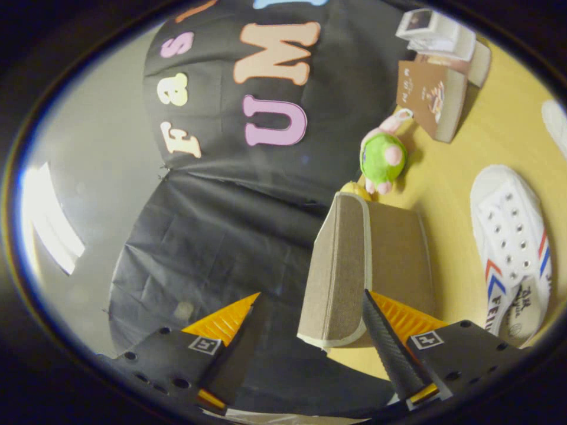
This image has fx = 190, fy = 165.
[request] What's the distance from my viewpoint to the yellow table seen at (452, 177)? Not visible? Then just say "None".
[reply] About 22.3 cm from the camera.
